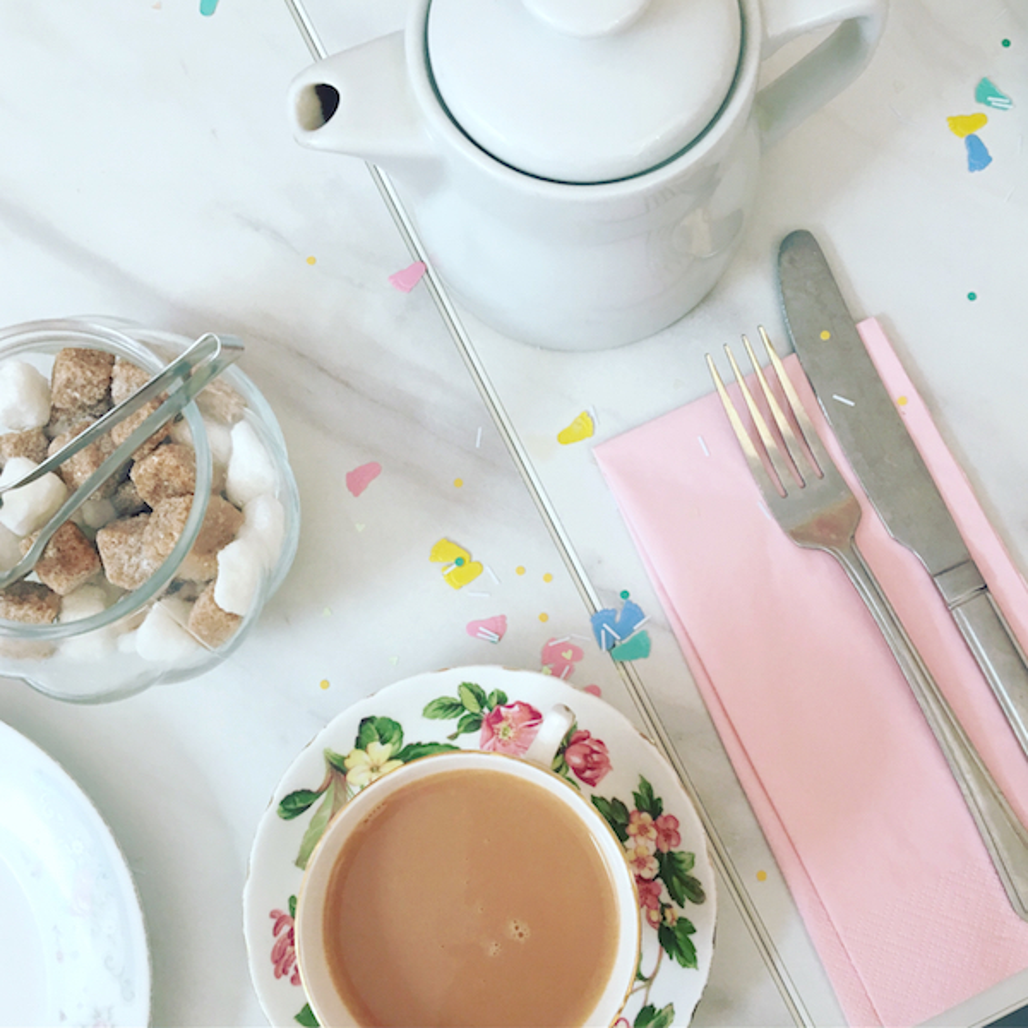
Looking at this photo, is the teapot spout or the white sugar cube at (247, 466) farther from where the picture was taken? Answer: the white sugar cube
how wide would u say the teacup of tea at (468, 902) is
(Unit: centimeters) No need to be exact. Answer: approx. 9 centimetres
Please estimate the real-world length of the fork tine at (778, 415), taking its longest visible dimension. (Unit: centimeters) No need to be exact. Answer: approx. 5 centimetres
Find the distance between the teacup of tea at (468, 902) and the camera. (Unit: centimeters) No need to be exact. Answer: approx. 38 centimetres
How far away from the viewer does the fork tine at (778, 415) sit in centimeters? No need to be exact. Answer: approx. 40 centimetres
